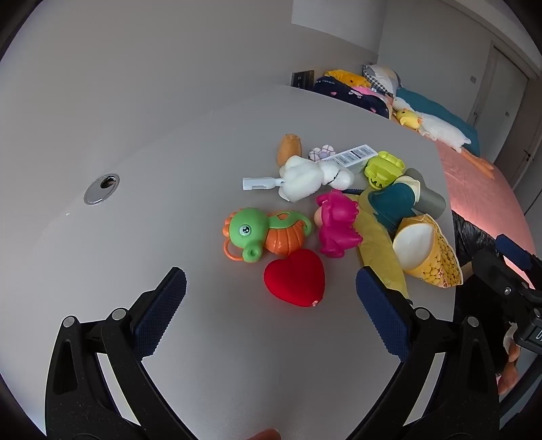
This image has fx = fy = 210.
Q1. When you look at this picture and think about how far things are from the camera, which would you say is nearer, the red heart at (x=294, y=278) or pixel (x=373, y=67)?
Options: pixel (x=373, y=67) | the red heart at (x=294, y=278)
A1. the red heart at (x=294, y=278)

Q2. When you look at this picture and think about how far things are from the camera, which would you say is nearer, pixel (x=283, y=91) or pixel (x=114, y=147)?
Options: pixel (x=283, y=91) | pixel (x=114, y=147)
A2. pixel (x=114, y=147)

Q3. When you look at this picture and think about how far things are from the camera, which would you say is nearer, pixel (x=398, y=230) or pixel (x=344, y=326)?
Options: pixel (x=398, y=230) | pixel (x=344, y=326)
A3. pixel (x=344, y=326)

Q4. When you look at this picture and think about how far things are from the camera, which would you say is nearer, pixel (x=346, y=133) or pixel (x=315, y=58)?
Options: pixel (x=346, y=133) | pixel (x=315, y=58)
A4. pixel (x=346, y=133)

